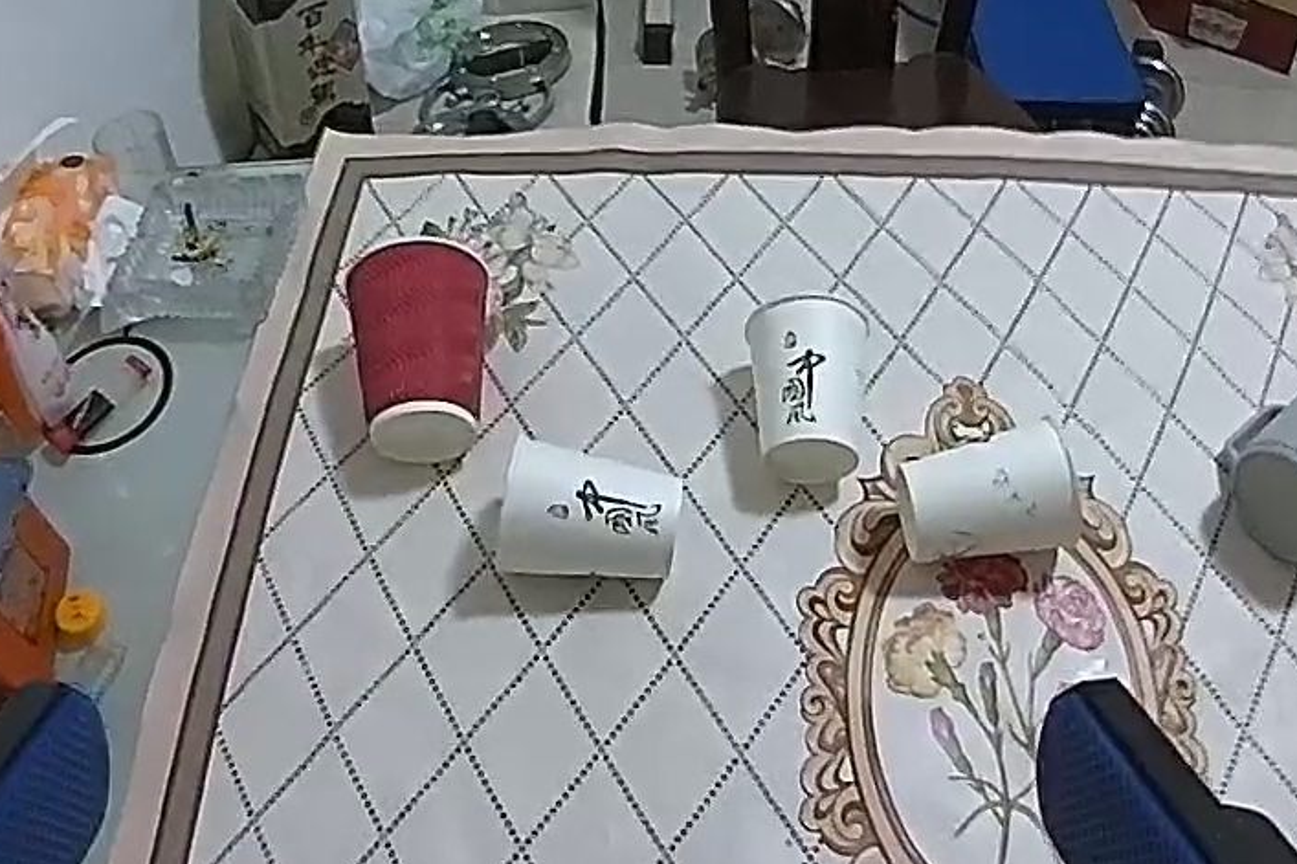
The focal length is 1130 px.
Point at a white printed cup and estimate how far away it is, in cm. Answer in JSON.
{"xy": [804, 380], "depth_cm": 60.2}
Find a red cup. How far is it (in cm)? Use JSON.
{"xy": [415, 345], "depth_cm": 63.3}
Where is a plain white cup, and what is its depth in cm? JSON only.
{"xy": [989, 488], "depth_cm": 54.6}
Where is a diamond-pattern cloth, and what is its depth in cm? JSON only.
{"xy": [672, 835], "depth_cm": 50.2}
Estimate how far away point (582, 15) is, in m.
1.507
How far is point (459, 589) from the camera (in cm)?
60.2
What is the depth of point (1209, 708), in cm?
50.7
